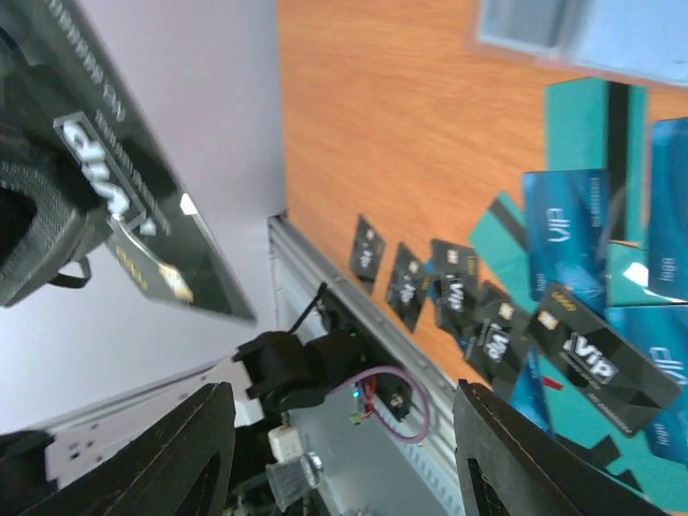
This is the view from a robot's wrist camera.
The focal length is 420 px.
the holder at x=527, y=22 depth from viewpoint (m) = 0.228
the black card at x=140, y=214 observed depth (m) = 0.107
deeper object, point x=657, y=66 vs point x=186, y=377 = point x=186, y=377
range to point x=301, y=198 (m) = 0.604
